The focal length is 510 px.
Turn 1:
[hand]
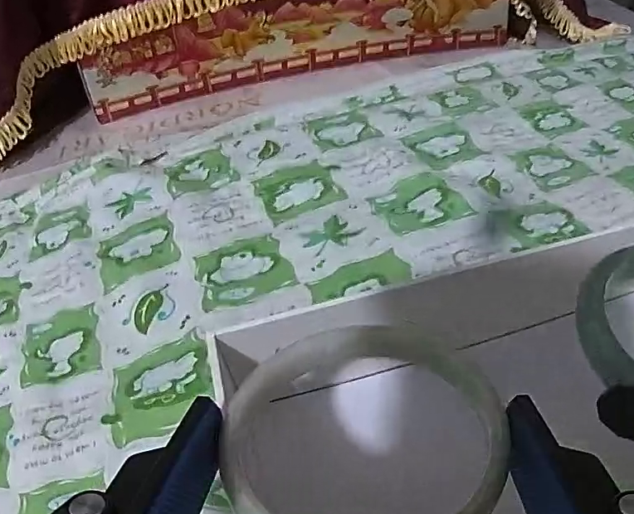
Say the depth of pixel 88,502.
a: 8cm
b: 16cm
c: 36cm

a

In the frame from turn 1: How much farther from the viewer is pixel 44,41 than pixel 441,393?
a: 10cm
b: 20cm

b

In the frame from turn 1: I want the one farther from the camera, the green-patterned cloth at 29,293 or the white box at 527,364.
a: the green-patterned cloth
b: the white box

a

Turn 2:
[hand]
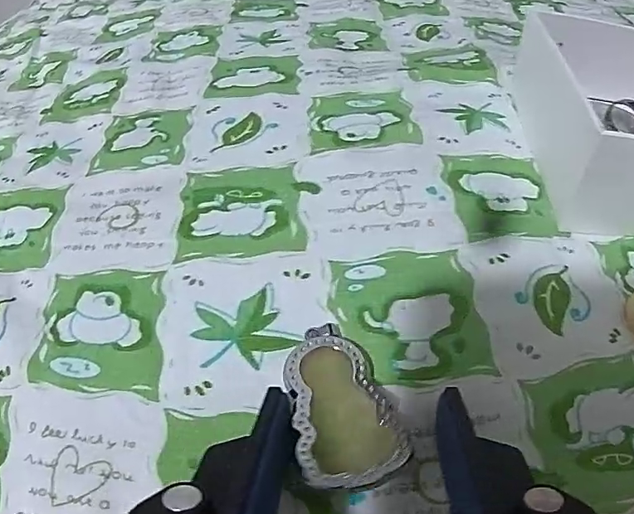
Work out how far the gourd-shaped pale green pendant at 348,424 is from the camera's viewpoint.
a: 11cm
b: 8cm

a

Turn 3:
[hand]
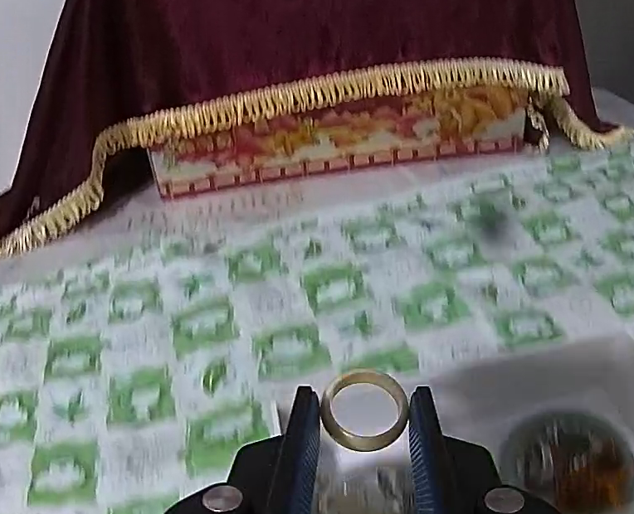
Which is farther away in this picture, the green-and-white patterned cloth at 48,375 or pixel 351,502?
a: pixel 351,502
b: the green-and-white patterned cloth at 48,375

b

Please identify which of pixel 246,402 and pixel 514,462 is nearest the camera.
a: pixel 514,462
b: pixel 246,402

a

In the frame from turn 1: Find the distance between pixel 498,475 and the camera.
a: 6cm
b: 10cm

b

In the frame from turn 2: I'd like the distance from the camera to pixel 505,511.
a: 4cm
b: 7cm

b

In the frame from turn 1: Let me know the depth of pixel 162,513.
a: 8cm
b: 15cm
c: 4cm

a

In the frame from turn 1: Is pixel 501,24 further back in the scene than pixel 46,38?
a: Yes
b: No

a

